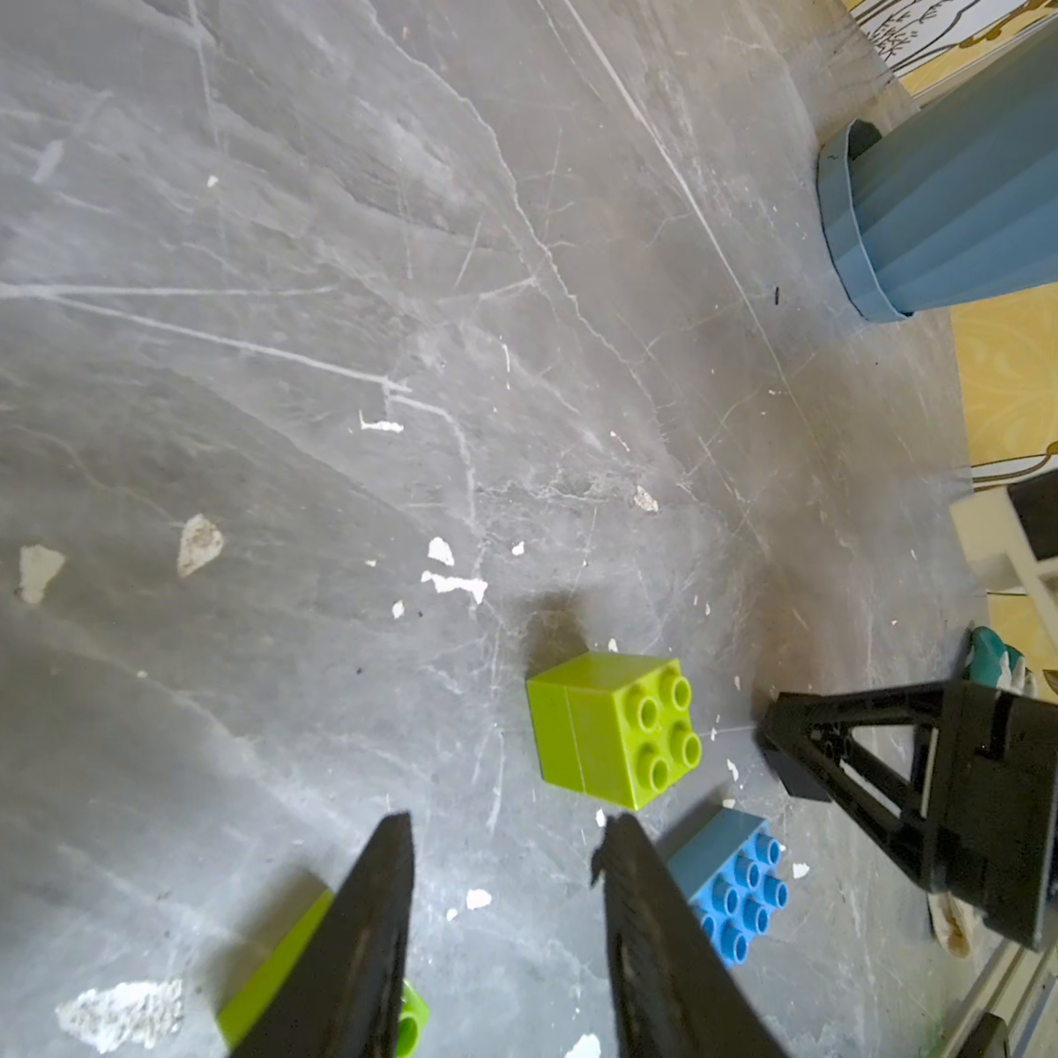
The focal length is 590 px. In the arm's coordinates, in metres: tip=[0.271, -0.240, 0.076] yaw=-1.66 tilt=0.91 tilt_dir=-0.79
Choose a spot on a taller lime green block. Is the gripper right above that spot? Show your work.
Taller lime green block: pixel (610, 703)
Spot straight below the gripper: (322, 770)
Gap right in the picture: about 0.066 m
Gap up in the picture: about 0.014 m
Picture right, in the arm's axes = (cos(yaw), sin(yaw)) = (cos(-1.66), sin(-1.66)) = (-0.089, -0.996)
Picture up, in the arm's axes = (-sin(yaw), cos(yaw)) = (0.996, -0.089)
Move = gap right * picture right + gap up * picture up = 0.066 * (-0.089, -0.996) + 0.014 * (0.996, -0.089) = (0.008, -0.067) m
New position = tip + move = (0.271, -0.240) + (0.008, -0.067) = (0.279, -0.307) m
Length of the move = sqrt(0.008^2 + (-0.067)^2) = 0.067 m
Lined up (within 0.02 m)? 0.067 >= 0.02, so no
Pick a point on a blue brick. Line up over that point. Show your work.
Blue brick: pixel (721, 868)
Spot straight below the gripper: (322, 770)
Gap right in the picture: about 0.145 m
Gap up in the picture: about -0.048 m
Picture right, in the arm's axes = (cos(yaw), sin(yaw)) = (cos(-1.66), sin(-1.66)) = (-0.089, -0.996)
Picture up, in the arm's axes = (-sin(yaw), cos(yaw)) = (0.996, -0.089)
Move = gap right * picture right + gap up * picture up = 0.145 * (-0.089, -0.996) + (-0.048) * (0.996, -0.089) = (-0.061, -0.140) m
New position = tip + move = (0.271, -0.240) + (-0.061, -0.140) = (0.210, -0.380) m
Length of the move = sqrt((-0.061)^2 + (-0.140)^2) = 0.153 m
Lined up to begin with (within 0.02 m)? 0.153 >= 0.02, so no
